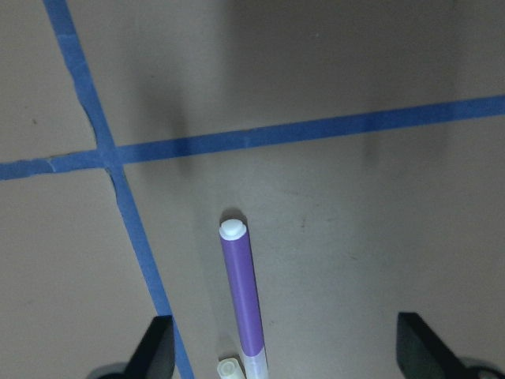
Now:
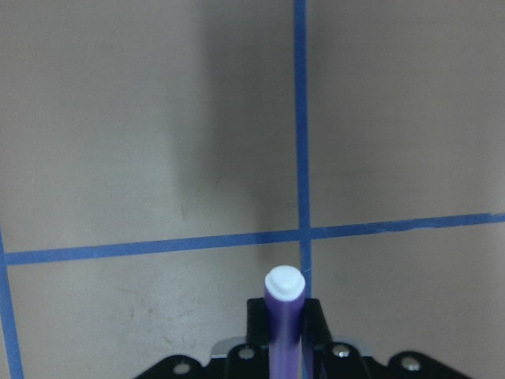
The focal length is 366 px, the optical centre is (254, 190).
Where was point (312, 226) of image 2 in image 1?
out of view
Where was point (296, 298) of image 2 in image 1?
moved
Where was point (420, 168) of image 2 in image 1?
out of view
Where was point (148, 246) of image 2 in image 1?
[328, 127]
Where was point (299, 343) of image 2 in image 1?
on the gripper
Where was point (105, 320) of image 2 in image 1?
[263, 234]
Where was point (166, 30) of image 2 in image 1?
out of view
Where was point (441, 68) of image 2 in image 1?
out of view
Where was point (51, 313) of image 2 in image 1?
[191, 226]
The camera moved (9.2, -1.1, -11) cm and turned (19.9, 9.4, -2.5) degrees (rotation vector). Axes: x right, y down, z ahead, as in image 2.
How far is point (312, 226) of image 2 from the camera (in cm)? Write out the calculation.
Match in image 1: out of view, so can't triangulate
Depth ≈ 31.4 cm
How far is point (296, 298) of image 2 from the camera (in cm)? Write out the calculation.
Match in image 1: it moved, so can't triangulate
Depth ≈ 14.0 cm
